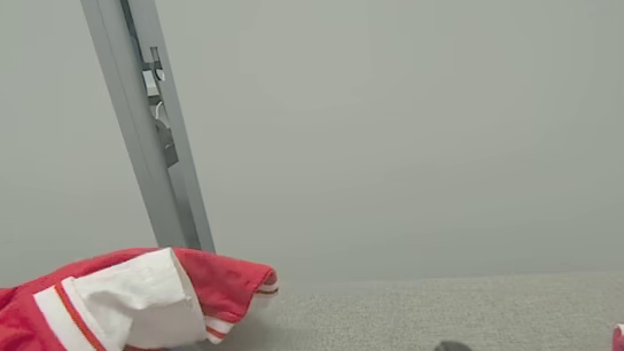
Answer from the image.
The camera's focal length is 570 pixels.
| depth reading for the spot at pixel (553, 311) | 342 millimetres. |
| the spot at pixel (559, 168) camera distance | 625 millimetres. |
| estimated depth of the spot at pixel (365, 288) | 406 millimetres. |
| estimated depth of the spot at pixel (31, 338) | 237 millimetres. |
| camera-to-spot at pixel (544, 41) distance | 584 millimetres. |
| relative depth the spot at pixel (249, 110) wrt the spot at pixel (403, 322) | 307 millimetres. |
